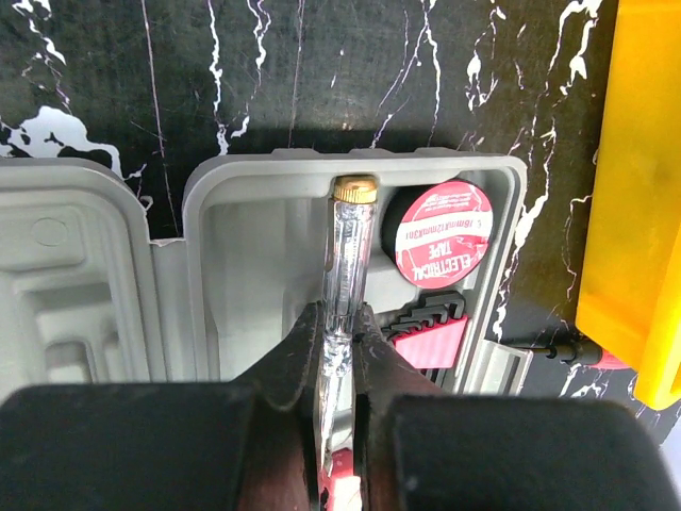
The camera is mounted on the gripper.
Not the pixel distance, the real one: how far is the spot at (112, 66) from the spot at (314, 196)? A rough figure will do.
about 6 centimeters
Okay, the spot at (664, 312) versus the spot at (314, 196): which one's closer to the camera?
the spot at (314, 196)
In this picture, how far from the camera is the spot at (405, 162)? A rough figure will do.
about 13 centimeters
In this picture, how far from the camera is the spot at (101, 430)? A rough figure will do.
about 3 centimeters
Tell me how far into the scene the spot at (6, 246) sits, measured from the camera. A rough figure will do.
about 10 centimeters
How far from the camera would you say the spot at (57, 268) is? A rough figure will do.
about 11 centimeters
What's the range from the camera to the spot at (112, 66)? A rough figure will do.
about 10 centimeters
